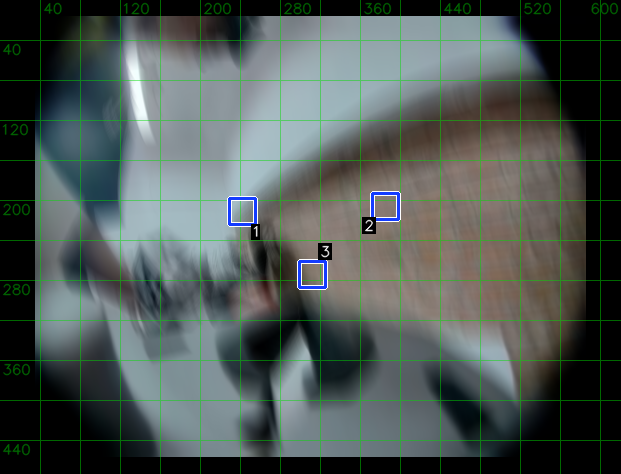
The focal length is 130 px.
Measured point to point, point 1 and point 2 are 1241 millimeters apart.
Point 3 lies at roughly 683 millimeters from the camera.
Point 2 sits 386 millimeters from the camera.
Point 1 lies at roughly 1210 millimeters from the camera.
